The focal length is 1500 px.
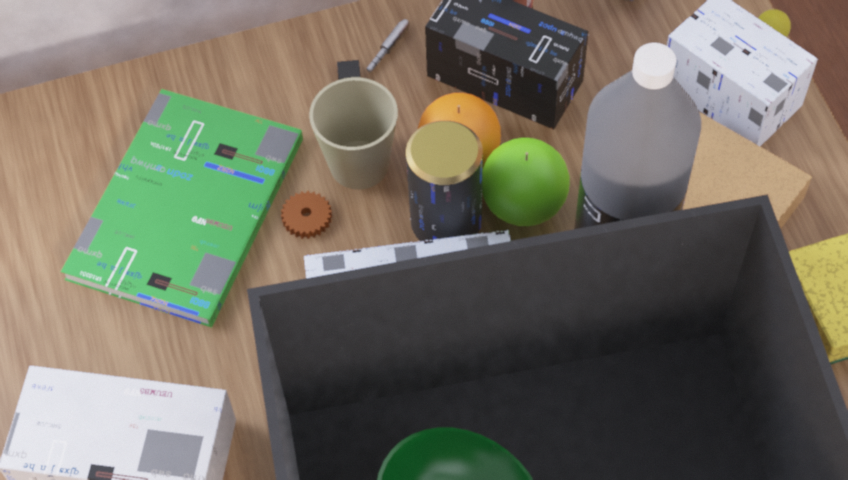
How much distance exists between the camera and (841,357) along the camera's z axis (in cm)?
130.0

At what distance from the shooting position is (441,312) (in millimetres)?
1185

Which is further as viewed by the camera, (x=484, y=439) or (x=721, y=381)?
(x=721, y=381)

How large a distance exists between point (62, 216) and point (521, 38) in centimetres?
46.1

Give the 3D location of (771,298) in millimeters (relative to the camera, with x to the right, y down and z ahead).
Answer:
(267, 45, 1152)

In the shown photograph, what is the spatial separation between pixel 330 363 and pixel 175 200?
26.6 cm

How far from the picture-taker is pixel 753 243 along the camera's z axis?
3.847 feet

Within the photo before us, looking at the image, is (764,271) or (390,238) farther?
(390,238)

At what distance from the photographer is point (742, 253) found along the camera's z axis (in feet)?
3.932

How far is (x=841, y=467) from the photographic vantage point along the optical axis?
1.059 meters

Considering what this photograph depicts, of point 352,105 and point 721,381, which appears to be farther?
point 352,105

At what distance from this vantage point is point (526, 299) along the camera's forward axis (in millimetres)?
1194

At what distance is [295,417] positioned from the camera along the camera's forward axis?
129.2 centimetres

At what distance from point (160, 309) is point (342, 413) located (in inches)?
7.77

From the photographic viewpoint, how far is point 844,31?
2387 millimetres

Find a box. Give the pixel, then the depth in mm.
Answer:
(507, 56), 1387 mm

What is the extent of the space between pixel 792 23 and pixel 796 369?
1387mm

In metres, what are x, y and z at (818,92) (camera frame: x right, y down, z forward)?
(0.383, -0.143, 1.455)
